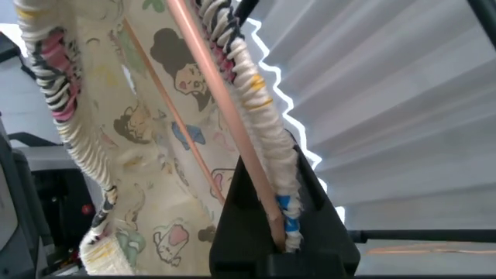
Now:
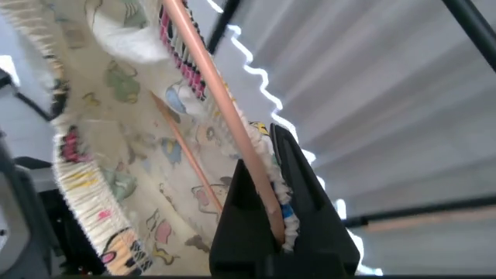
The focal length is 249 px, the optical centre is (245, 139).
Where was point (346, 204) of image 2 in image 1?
[346, 212]
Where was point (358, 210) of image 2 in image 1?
[358, 221]
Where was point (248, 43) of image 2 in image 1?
[267, 37]
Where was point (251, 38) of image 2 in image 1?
[270, 33]
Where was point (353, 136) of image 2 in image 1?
[363, 146]
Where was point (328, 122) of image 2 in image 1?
[338, 128]
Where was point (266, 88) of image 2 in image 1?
[278, 86]
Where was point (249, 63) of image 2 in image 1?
[265, 60]
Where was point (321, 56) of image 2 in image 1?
[339, 61]
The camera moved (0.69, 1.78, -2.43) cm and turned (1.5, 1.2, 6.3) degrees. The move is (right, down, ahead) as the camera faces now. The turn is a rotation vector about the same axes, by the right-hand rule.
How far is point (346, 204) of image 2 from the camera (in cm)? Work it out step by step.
Match in image 1: (346, 212)
Lens distortion: small
With the camera's turn undone = (346, 212) rotated by (-1.5, -1.2, -6.3) degrees = (348, 207)
Disparity in y = 207 - 204 = 3 px, too small to triangulate
Depth: about 131.1 cm
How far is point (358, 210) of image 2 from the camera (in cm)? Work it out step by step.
Match in image 1: (358, 221)
Lens distortion: small
With the camera's turn undone = (358, 221) rotated by (-1.5, -1.2, -6.3) degrees = (361, 215)
Disparity in y = 215 - 210 = 5 px, too small to triangulate
Depth: about 125.3 cm
